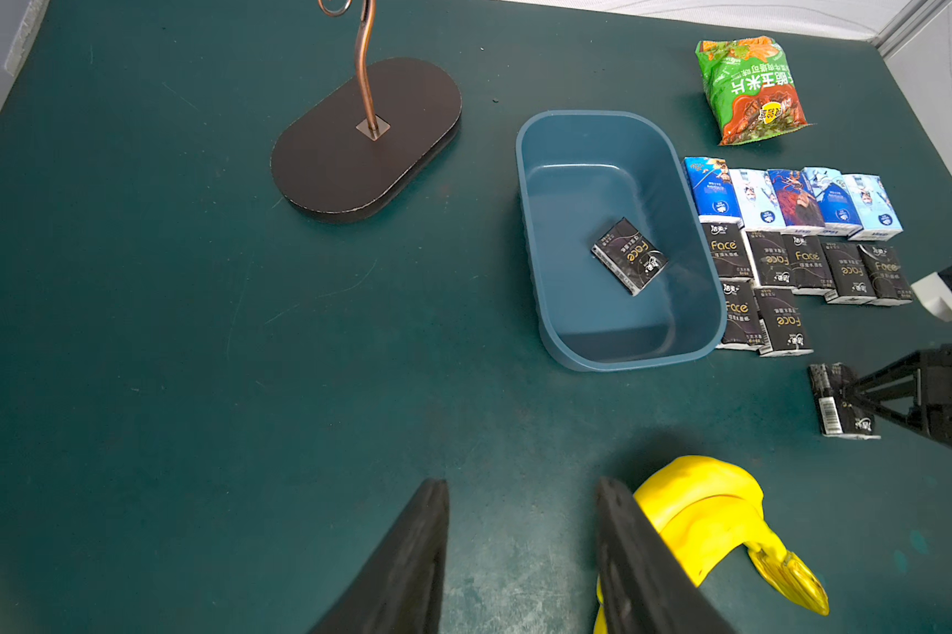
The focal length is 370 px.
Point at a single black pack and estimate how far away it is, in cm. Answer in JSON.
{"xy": [629, 255], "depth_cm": 36.7}
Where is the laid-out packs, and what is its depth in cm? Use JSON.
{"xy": [801, 259], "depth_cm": 39.4}
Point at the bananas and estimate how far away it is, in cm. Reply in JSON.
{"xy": [704, 504], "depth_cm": 26.3}
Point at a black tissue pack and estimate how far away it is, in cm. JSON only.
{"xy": [842, 402], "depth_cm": 34.5}
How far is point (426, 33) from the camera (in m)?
0.459
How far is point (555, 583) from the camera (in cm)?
27.8
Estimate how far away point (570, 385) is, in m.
0.332
